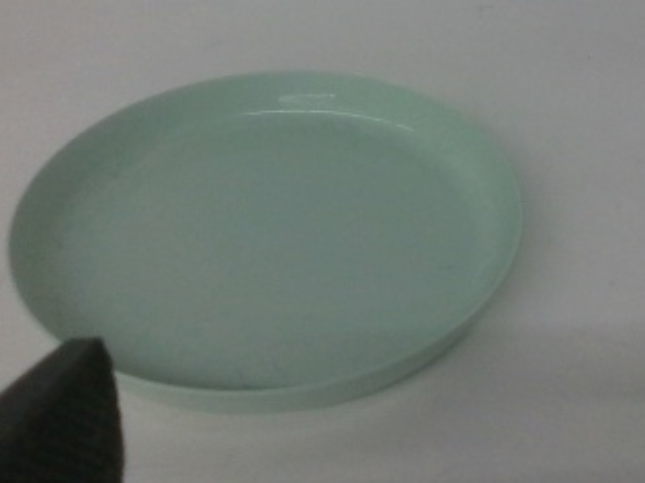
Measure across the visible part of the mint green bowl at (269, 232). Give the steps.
Physical size ≈ 17.6 cm
Edge pixels: (9, 241), (519, 241)
Size in the image = 519 - 9 = 510 px
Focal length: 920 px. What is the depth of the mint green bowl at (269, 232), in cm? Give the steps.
Depth = focal length × physical size / size in the image = 920 × 17.6 / 510 = 31.7 cm
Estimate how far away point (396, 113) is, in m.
0.394
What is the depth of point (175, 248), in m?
0.339
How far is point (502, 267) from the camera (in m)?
0.305
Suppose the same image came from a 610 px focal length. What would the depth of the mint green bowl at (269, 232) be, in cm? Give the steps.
Depth = focal length × physical size / size in the image = 610 × 17.6 / 510 = 21.1 cm
